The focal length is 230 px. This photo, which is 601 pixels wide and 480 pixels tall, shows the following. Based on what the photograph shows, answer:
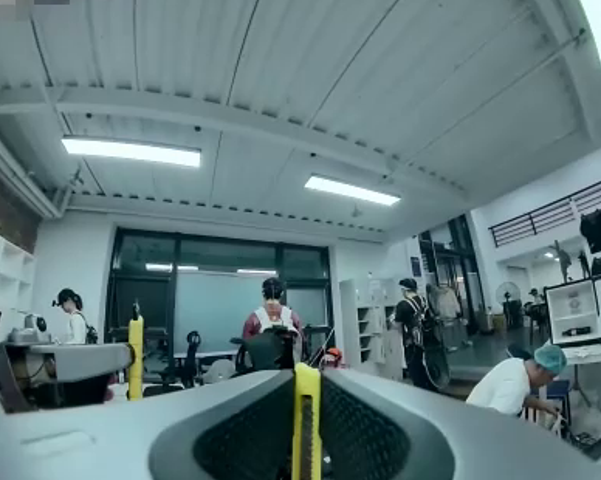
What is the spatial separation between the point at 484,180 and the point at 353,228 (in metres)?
2.267

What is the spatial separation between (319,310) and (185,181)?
2861 millimetres

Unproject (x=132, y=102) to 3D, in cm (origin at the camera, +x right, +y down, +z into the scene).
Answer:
(-124.7, -102.9, 140.5)

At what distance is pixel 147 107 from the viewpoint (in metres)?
1.449

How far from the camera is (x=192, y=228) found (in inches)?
132.21

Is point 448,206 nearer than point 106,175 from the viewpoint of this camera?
No

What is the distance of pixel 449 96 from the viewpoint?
62.10 inches

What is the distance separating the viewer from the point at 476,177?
266.4 cm

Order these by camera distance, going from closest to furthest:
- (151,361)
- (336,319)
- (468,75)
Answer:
1. (468,75)
2. (151,361)
3. (336,319)

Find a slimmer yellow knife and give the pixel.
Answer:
(305, 460)

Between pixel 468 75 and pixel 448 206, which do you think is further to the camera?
pixel 448 206

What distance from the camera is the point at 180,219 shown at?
3.127m

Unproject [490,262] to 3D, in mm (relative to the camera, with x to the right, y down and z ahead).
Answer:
(4801, 516, 4889)

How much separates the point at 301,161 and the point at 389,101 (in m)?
1.093

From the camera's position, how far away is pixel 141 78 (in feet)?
4.436

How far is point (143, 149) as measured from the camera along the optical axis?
1.567 meters

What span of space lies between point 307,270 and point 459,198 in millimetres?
2660

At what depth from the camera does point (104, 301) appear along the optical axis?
8.454ft
